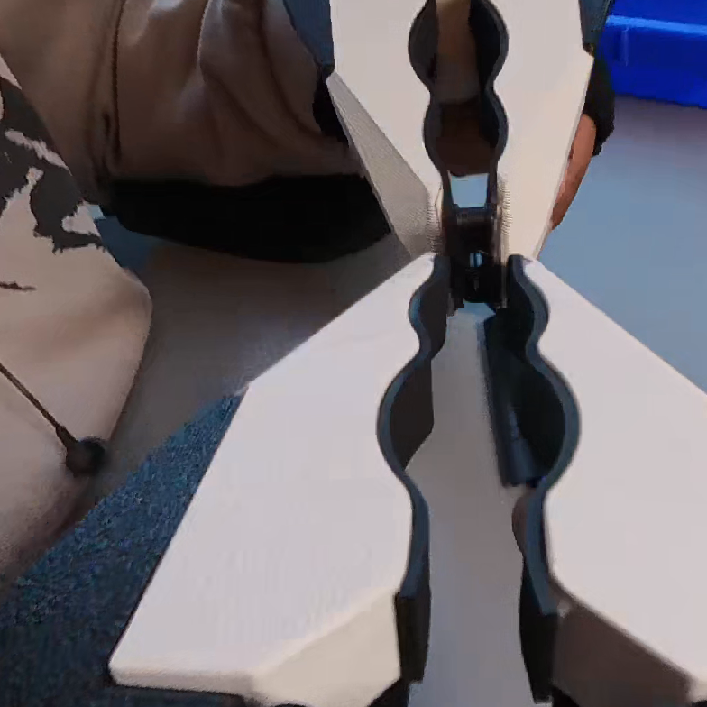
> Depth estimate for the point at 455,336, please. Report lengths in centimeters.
30.2
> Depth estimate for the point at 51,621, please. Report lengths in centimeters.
7.5
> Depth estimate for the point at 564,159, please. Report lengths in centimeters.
15.5
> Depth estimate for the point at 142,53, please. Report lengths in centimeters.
35.5
